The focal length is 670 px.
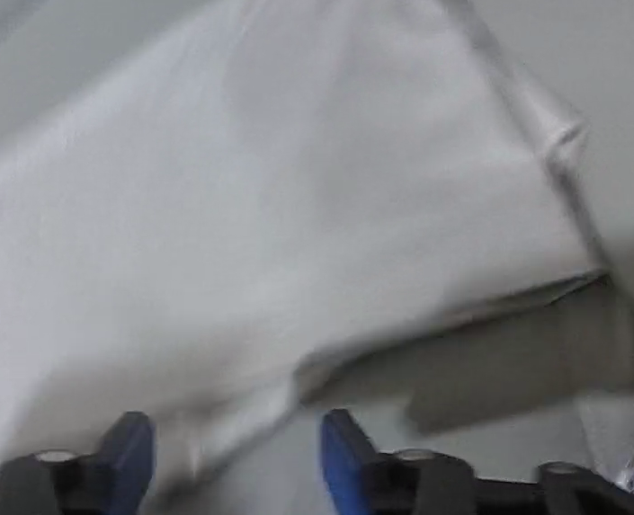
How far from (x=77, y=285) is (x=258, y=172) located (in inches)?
4.13

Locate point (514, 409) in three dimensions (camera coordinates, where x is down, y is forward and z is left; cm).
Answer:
(4.5, 19.0, -6.0)

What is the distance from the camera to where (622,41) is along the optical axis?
0.632ft

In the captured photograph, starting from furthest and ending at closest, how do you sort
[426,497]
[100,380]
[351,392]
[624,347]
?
[100,380]
[351,392]
[624,347]
[426,497]

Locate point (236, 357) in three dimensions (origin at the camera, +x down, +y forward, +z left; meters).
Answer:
(0.036, 0.237, 0.028)

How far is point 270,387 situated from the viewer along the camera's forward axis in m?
0.229

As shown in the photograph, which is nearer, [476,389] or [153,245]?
[476,389]

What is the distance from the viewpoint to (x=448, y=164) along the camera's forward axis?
24.0 centimetres

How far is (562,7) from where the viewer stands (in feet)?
0.721

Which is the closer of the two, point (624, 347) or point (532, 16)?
point (624, 347)

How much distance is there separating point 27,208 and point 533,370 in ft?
1.035

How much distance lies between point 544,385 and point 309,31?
0.703 feet

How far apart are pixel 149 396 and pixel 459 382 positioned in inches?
4.54

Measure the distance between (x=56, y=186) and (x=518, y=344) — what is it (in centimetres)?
29.0

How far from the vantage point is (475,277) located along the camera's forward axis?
215mm

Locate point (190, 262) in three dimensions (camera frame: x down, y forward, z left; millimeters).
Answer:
(2, 271, 52)

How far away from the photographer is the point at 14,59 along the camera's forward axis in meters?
0.564

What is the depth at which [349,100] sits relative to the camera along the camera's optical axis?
28.0cm

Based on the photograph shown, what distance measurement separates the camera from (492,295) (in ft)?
0.686

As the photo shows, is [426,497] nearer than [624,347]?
Yes

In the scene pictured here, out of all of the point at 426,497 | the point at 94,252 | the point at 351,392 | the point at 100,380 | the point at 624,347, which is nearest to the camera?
the point at 426,497

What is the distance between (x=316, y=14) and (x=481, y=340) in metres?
0.201

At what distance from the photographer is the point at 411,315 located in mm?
218
